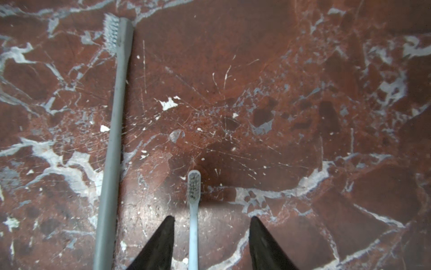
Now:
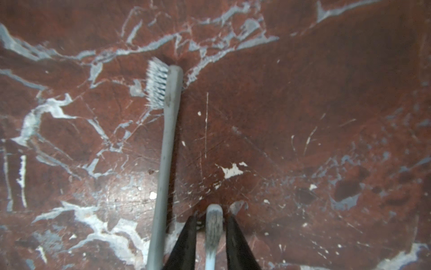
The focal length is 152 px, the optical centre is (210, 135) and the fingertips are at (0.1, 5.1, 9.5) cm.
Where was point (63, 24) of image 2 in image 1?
out of view
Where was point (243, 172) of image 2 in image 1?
[178, 105]
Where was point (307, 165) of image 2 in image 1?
[228, 97]
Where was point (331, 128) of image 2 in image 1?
[241, 66]
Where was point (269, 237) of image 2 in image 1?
[205, 162]
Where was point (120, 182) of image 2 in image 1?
[74, 117]
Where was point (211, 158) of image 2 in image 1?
[150, 93]
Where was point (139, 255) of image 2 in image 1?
[92, 186]
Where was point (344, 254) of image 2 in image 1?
[270, 174]
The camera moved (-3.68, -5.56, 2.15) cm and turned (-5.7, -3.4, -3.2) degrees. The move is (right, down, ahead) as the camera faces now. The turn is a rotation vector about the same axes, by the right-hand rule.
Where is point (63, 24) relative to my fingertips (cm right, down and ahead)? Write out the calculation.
Same point in image 1: out of view, so can't triangulate
Depth ≈ 7.8 cm
Right of the camera ≈ -7.5 cm
Down from the camera ≈ -5.3 cm
Offset = (right, down, depth) − fingertips = (-7.5, -5.3, 7.8) − (0.1, 5.1, 9.5) = (-7.6, -10.4, -1.7) cm
Between the fingers? no
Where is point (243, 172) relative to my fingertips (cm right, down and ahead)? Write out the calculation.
Same point in image 1: (178, 105)
Lens distortion: small
With the camera's turn undone = (178, 105) rotated by (5.7, 3.4, 3.2) degrees = (189, 88)
Disparity in y = 88 − 172 = -84 px
Pixels from centre = 88 − 135 = -47 px
Depth = (focal length × move down − pixels from centre × move ahead) / disparity = (152 × (-5.56) − (-47) × 2.15) / (-84) = (-845.12 − (-101.05)) / (-84) = -744.07 / (-84) = 8.9 cm
Right of the camera ≈ 2.0 cm
Down from the camera ≈ 2.0 cm
Offset = (right, down, depth) − fingertips = (2.0, 2.0, 8.9) − (0.1, 5.1, 9.5) = (1.9, -3.1, -0.6) cm
Between the fingers? no
